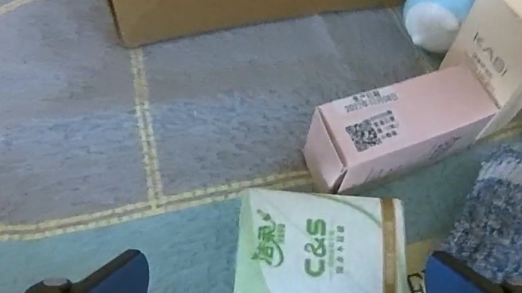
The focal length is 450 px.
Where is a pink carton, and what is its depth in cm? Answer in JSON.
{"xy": [396, 135], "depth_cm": 16.2}
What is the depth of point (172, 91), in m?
0.20
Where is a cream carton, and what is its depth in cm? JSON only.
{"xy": [507, 47], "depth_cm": 16.1}
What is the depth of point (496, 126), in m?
0.20
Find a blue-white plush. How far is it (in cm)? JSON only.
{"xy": [438, 7], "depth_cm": 20.6}
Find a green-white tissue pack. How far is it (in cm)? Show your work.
Location: (319, 259)
Endpoints: (237, 248), (406, 257)
Size in pixels = sqrt((406 - 237)**2 + (257 - 248)**2) = 169 px
Actual size ~ 6.1 cm
Depth = focal length * actual size / size in pixels = 450 * 6.1 / 169 = 16.2 cm
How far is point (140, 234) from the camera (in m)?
0.17
